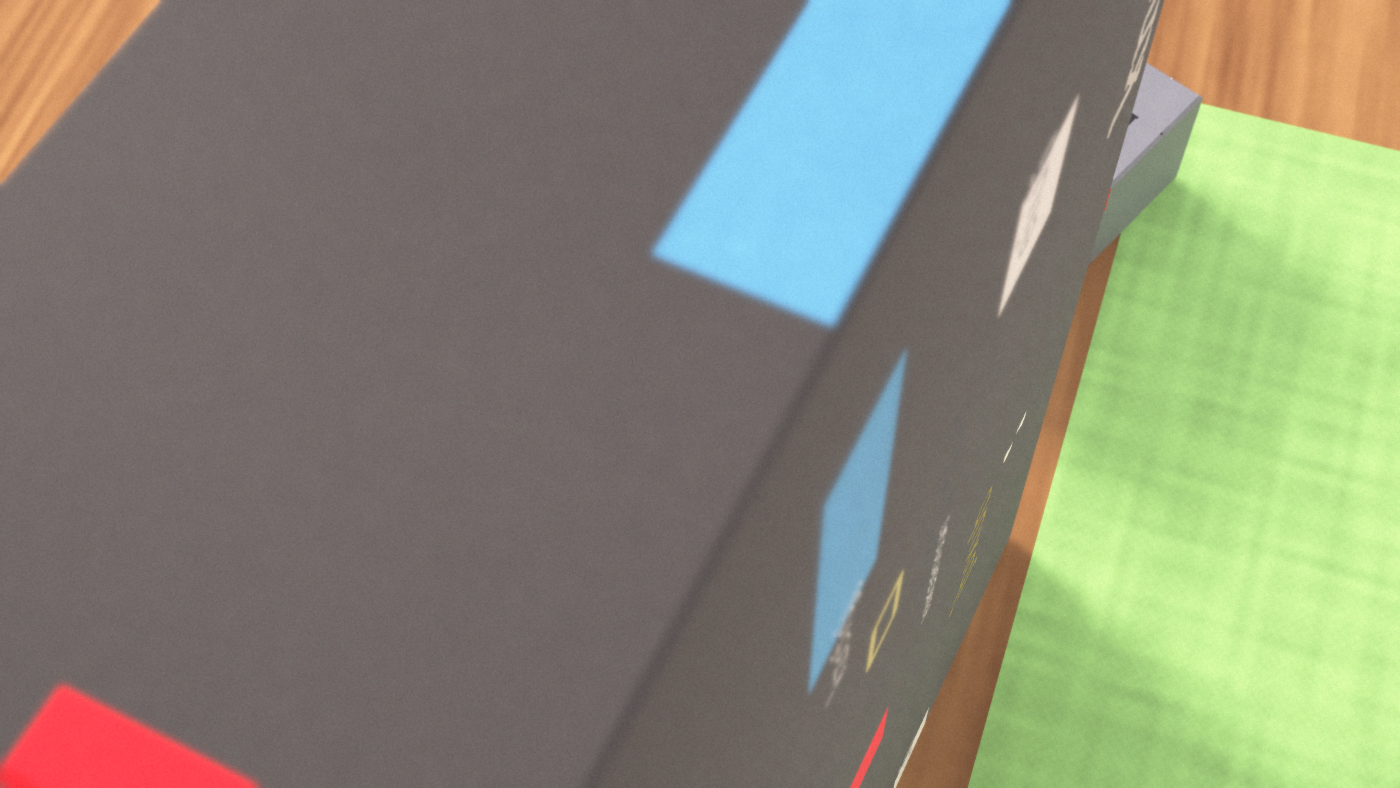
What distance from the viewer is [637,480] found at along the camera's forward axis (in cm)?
11.3

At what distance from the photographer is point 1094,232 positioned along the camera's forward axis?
0.895 ft

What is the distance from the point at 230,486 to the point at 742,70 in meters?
0.05

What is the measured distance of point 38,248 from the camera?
0.405 ft

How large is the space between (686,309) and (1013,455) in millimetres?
184

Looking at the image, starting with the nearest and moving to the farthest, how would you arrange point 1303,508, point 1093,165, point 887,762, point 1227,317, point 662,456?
1. point 662,456
2. point 1093,165
3. point 887,762
4. point 1303,508
5. point 1227,317

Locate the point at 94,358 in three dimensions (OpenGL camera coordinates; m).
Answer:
(-0.041, 0.002, -0.119)

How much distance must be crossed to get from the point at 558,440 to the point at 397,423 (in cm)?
1.1

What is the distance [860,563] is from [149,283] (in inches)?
3.01

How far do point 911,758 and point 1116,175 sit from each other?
132 mm

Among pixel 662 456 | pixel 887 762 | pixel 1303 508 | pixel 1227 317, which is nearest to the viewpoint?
pixel 662 456

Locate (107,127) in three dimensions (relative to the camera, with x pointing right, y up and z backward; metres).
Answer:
(-0.043, 0.019, -0.129)

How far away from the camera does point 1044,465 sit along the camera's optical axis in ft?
1.24

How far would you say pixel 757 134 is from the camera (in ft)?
0.42

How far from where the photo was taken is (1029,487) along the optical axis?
376 mm

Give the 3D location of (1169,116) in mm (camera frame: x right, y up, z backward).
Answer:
(103, 61, -388)

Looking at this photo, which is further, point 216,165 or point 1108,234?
point 1108,234

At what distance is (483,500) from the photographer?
4.43 inches

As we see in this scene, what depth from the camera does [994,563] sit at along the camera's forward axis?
1.171ft

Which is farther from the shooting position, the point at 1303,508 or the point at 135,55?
the point at 1303,508

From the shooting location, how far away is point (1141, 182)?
395 mm

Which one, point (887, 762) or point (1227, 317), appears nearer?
point (887, 762)

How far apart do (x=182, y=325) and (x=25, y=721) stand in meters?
0.03
